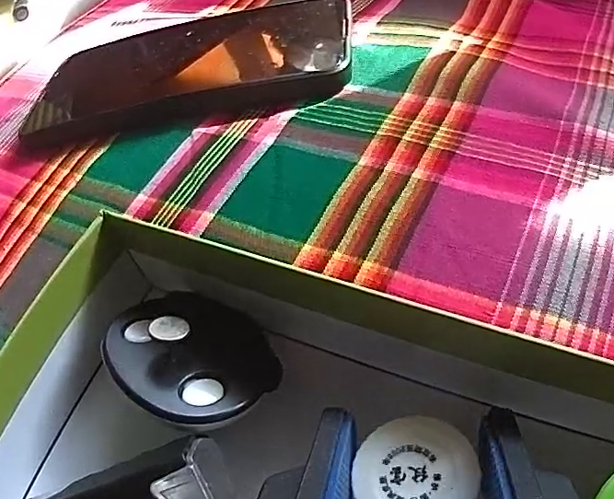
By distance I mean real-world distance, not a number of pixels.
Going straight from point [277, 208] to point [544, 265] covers 0.088m.
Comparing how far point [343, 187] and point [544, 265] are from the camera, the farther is point [343, 187].
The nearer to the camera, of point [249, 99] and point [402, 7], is point [249, 99].
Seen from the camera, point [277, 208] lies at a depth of 0.189m.
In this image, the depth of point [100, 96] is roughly 0.247m.
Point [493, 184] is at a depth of 0.177m.
